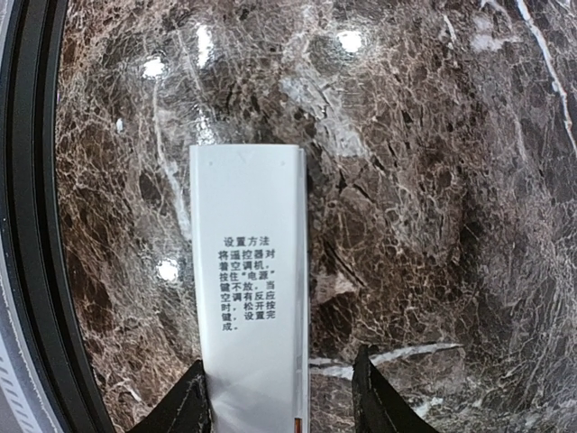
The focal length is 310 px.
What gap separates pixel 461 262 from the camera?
4.08 inches

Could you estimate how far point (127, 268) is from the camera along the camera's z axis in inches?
4.75

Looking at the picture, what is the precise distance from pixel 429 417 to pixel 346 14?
0.177 metres

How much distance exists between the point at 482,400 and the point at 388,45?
0.163 m

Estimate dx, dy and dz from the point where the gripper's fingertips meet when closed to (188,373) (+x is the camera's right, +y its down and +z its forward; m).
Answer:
(-0.027, -0.006, -0.013)

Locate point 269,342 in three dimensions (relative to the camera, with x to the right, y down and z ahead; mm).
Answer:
(-3, 36, 84)

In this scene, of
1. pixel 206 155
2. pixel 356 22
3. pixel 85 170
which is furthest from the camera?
pixel 85 170

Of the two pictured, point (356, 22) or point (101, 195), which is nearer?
point (356, 22)

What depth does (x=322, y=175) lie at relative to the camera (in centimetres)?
10.6

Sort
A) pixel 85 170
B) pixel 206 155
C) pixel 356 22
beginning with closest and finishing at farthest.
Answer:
pixel 206 155 < pixel 356 22 < pixel 85 170

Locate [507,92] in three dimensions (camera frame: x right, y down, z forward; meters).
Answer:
(0.090, -0.049, 0.093)

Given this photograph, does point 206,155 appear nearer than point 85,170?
Yes

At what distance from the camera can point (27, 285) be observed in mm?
132

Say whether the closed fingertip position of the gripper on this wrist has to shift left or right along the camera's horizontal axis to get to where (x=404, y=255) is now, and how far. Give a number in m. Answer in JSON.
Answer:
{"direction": "right", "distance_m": 0.045}

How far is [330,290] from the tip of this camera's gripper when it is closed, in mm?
36

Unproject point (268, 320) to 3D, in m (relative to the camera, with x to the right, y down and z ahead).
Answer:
(-0.003, 0.029, 0.083)

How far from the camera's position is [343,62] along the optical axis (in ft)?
0.329

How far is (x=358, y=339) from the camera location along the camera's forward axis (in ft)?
0.368

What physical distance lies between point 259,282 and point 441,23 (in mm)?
116

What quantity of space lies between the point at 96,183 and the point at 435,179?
137 millimetres

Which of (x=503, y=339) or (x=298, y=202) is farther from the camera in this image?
(x=503, y=339)

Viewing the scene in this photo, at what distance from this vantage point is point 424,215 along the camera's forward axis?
0.339 ft

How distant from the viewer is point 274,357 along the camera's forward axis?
84 mm

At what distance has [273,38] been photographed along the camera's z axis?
4.01 inches

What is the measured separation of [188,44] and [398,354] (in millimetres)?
150

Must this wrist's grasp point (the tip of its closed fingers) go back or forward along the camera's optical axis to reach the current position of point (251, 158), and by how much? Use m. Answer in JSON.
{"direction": "back", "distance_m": 0.018}

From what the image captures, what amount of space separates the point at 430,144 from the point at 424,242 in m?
0.035
